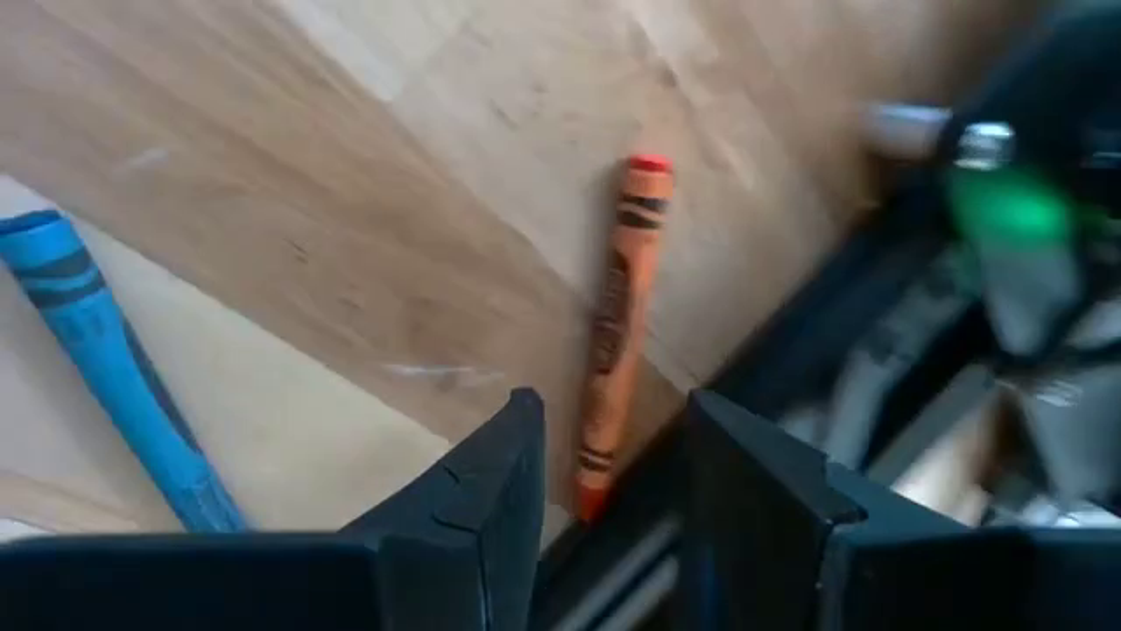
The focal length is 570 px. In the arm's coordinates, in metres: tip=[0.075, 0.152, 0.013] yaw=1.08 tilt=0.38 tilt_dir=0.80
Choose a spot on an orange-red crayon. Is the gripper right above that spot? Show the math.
Orange-red crayon: pixel (617, 333)
Going straight down, the gripper lands at: (573, 344)
Error right in the image ≈ 0.009 m
Error up in the image ≈ 0.004 m
Image right, in the arm's axes = (cos(yaw), sin(yaw)) = (cos(1.08), sin(1.08)) = (0.471, 0.882)
Image up, in the arm's axes = (-sin(yaw), cos(yaw)) = (-0.882, 0.471)
Move = error right × image right + error up × image up = 0.009 × (0.471, 0.882) + 0.004 × (-0.882, 0.471) = (0.001, 0.010) m
New position = tip + move = (0.075, 0.152) + (0.001, 0.010) = (0.076, 0.162) m
Length of the move = √(0.001² + 0.010²) = 0.010 m
Lined up (within 0.02 m)? 0.010 < 0.02, so yes
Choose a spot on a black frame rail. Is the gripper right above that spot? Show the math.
Black frame rail: pixel (790, 379)
Going straight down, the gripper lands at: (573, 344)
Error right in the image ≈ 0.053 m
Error up in the image ≈ -0.012 m
Image right, in the arm's axes = (cos(yaw), sin(yaw)) = (cos(1.08), sin(1.08)) = (0.471, 0.882)
Image up, in the arm's axes = (-sin(yaw), cos(yaw)) = (-0.882, 0.471)
Move = error right × image right + error up × image up = 0.053 × (0.471, 0.882) + (-0.012) × (-0.882, 0.471) = (0.036, 0.041) m
New position = tip + move = (0.075, 0.152) + (0.036, 0.041) = (0.111, 0.193) m
Length of the move = √(0.036² + 0.041²) = 0.055 m
Lined up (within 0.02 m)? 0.055 ≥ 0.02, so no
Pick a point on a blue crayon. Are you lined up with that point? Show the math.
Blue crayon: pixel (107, 372)
Going straight down, the gripper lands at: (573, 344)
Error right in the image ≈ -0.085 m
Error up in the image ≈ 0.016 m (measured in the arm's xy plane; from this camera angle, the point appears below the landing spot)
Image right, in the arm's axes = (cos(yaw), sin(yaw)) = (cos(1.08), sin(1.08)) = (0.471, 0.882)
Image up, in the arm's axes = (-sin(yaw), cos(yaw)) = (-0.882, 0.471)
Move = error right × image right + error up × image up = -0.085 × (0.471, 0.882) + 0.016 × (-0.882, 0.471) = (-0.054, -0.067) m
New position = tip + move = (0.075, 0.152) + (-0.054, -0.067) = (0.021, 0.085) m
Length of the move = √((-0.054)² + (-0.067)²) = 0.086 m
Lined up (within 0.02 m)? 0.086 ≥ 0.02, so no
